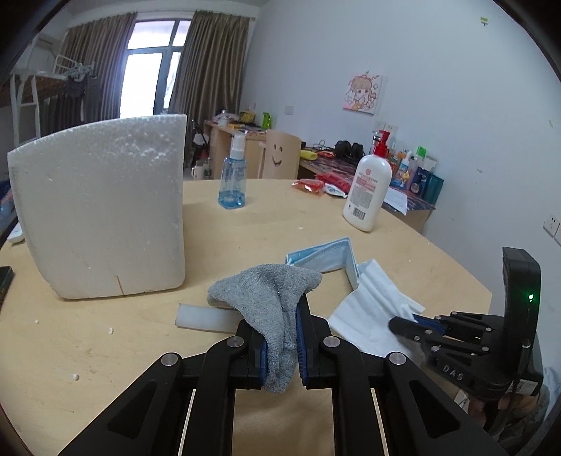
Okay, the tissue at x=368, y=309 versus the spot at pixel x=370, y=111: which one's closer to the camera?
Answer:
The tissue at x=368, y=309.
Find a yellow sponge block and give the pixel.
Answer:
Not in the image.
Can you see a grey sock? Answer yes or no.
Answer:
Yes.
